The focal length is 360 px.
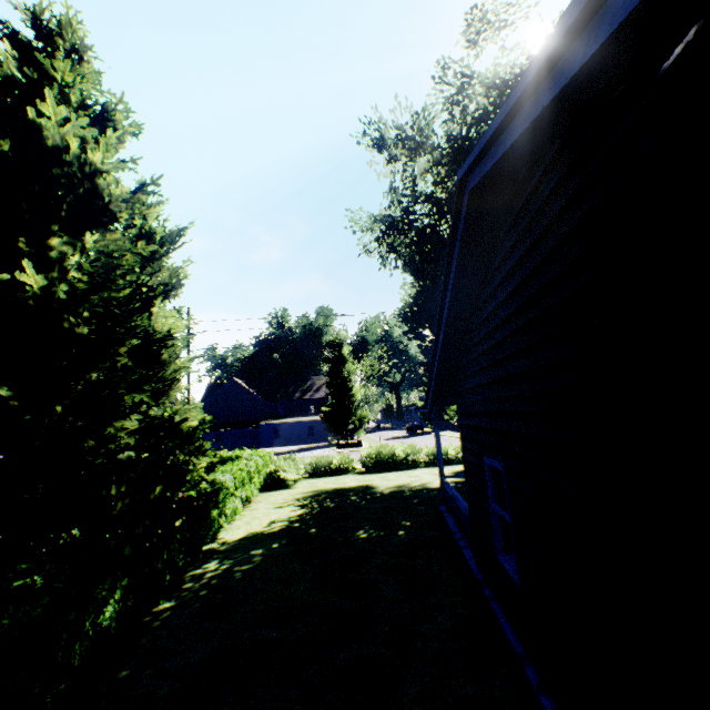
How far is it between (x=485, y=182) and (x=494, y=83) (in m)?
21.1

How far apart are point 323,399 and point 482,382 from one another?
179 feet

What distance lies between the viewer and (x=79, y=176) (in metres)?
7.60

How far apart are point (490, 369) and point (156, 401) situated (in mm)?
11211

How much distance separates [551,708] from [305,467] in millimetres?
19493

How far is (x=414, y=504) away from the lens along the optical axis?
13.6 metres

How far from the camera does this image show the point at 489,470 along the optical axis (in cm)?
586

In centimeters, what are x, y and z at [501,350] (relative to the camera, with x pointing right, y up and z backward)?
(191, 6, -461)

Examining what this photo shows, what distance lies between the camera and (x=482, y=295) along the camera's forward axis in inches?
208

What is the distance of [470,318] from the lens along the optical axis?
19.1 ft

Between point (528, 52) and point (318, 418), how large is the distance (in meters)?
46.2

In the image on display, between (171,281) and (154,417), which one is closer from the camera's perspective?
(154,417)

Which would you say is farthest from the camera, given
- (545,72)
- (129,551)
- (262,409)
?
(262,409)

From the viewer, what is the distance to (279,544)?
34.0 ft

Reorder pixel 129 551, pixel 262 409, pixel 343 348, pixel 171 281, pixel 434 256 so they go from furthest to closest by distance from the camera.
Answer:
pixel 262 409 > pixel 343 348 > pixel 434 256 > pixel 171 281 > pixel 129 551

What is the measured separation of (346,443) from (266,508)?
24.6 meters

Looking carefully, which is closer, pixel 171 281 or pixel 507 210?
pixel 507 210

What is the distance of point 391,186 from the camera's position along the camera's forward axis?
23.1m

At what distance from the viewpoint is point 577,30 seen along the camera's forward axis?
155 centimetres

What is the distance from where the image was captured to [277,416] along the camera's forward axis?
189 feet

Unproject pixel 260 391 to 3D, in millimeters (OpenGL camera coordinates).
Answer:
(-16290, -6192, -60969)

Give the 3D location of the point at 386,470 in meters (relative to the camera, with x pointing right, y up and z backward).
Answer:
(1.96, -7.20, -22.05)

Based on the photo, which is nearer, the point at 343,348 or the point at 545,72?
the point at 545,72
